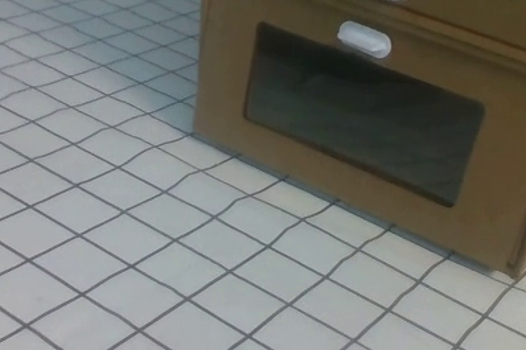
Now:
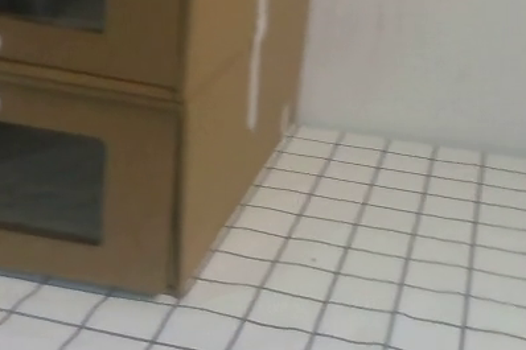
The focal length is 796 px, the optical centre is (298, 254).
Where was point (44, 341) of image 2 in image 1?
[384, 285]
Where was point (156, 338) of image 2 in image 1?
[489, 314]
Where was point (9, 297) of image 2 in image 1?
[358, 236]
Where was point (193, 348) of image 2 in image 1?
[525, 333]
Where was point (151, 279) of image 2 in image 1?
[494, 253]
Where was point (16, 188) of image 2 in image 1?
[391, 136]
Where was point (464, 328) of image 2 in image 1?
out of view
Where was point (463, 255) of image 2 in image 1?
out of view
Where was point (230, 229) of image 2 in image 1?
out of view
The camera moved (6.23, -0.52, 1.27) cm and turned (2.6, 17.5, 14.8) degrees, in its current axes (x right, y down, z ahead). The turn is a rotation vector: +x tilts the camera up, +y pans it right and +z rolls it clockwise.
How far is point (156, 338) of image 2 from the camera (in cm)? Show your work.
Match in image 1: (489, 314)
Lens distortion: small
Corrected for the turn = (489, 314) rotated by (-2.6, -17.5, -14.8) degrees = (258, 329)
Disparity in x = 258 − 156 = 102 px
Pixels from centre = 258 − 298 = -40 px
Depth = (focal length × move right − pixels from centre × move ahead) ÷ disparity = (796 × 6.23 − (-40) × 1.27) ÷ 102 = (4959.08 − (-50.8)) ÷ 102 = 5009.88 ÷ 102 = 49.1 cm
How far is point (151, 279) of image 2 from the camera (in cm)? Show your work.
Match in image 1: (494, 253)
Lens distortion: small
Corrected for the turn = (494, 253) rotated by (-2.6, -17.5, -14.8) degrees = (248, 271)
Disparity in x = 248 − 151 = 97 px
Pixels from centre = 248 − 298 = -50 px
Depth = (focal length × move right − pixels from centre × move ahead) ÷ disparity = (796 × 6.23 − (-50) × 1.27) ÷ 97 = (4959.08 − (-63.5)) ÷ 97 = 5022.58 ÷ 97 = 51.8 cm
